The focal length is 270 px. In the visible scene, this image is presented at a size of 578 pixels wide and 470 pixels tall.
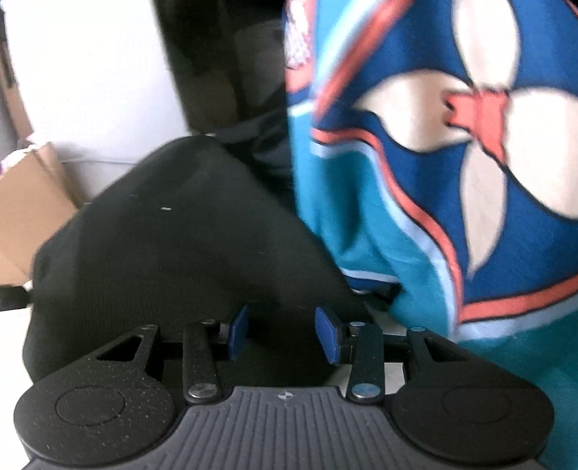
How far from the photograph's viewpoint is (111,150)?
13.73 inches

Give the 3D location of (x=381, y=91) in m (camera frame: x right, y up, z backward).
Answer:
(0.038, 0.059, -0.100)

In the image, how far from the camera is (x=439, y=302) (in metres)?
0.14

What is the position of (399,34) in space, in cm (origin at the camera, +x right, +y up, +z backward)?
(4.0, 7.3, -7.7)

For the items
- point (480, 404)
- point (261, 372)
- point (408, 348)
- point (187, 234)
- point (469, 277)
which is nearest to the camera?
point (480, 404)

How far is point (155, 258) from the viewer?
7.85 inches

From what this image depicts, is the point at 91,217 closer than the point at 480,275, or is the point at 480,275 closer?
the point at 480,275

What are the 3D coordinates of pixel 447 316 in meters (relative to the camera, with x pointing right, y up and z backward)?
(0.085, -0.043, -0.128)

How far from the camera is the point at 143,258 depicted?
19.8 centimetres

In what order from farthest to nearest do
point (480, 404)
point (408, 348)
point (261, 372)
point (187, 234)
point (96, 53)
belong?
point (96, 53) → point (187, 234) → point (261, 372) → point (408, 348) → point (480, 404)

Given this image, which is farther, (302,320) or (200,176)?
(200,176)

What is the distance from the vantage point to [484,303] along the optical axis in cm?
9.1

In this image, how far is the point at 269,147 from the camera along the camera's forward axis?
0.37 m

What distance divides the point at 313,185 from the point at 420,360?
0.14 meters

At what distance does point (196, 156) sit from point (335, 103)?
23.5 cm

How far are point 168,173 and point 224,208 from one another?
0.09 meters

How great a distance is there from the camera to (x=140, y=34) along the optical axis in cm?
27.6

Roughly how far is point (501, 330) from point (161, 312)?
19.2 centimetres

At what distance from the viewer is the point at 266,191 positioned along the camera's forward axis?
0.25m

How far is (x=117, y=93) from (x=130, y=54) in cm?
6.2

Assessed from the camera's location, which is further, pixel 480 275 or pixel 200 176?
pixel 200 176

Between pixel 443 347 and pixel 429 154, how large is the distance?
7.5 cm

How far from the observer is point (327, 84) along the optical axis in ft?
0.37
